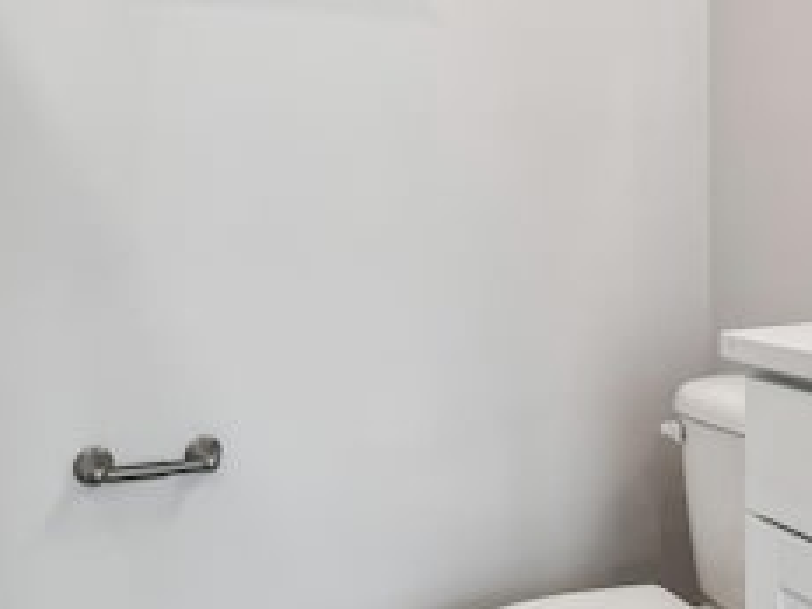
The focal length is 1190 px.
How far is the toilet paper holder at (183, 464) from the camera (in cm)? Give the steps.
Edges: (72, 468), (223, 453)
Physical size ≈ 21.5 cm
Size in pixels = √((223 - 72)² + (468 - 453)²) = 152 px
Distance = focal length × physical size / size in pixels = 1190 × 21.5 / 152 = 168.3 cm
